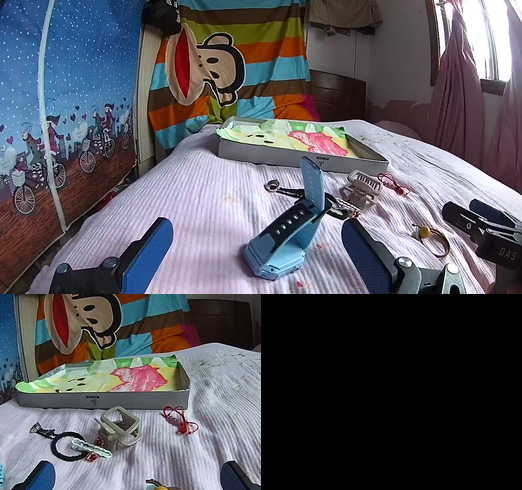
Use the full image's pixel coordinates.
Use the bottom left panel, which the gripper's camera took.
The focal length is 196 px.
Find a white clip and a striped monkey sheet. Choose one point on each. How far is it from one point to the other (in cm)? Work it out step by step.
White clip: at (80, 446), depth ≈ 25.2 cm
Striped monkey sheet: at (109, 296), depth ≈ 151.6 cm
Offset across the image ≈ 102.6 cm
Depth offset = 151.6 - 25.2 = 126.4 cm
Distance = √(offset across the image² + depth offset²) = √(102.6² + 126.4²) = 162.8 cm
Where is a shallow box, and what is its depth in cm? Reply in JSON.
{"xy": [102, 398], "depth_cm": 33.0}
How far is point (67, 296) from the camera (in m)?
1.40
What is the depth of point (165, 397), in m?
0.31
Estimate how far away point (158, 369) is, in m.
0.51
